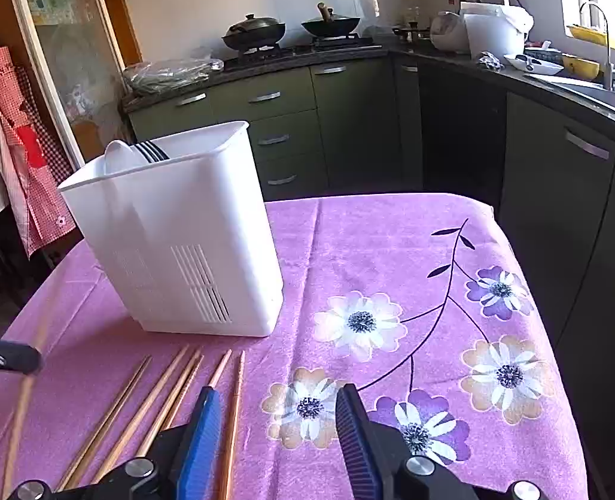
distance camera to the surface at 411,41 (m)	1.71
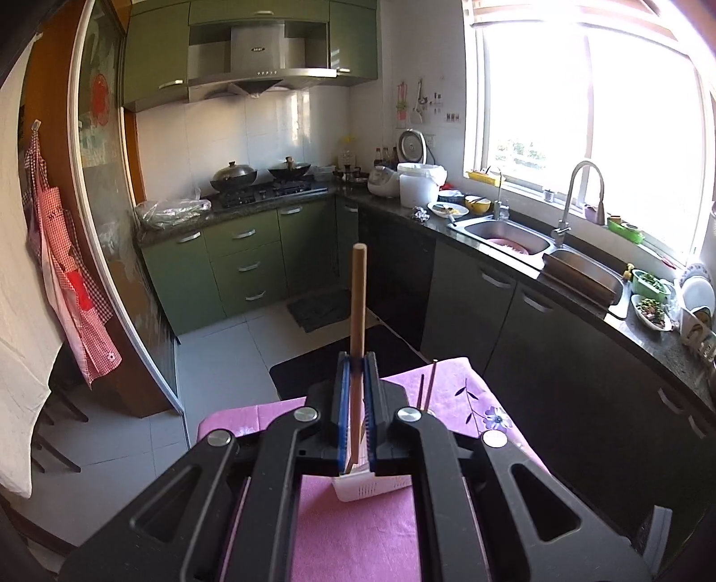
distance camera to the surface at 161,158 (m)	1.43
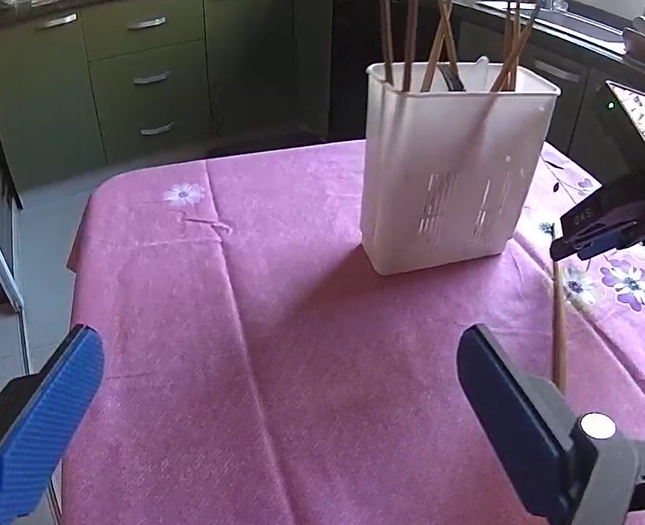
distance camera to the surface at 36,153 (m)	1.51
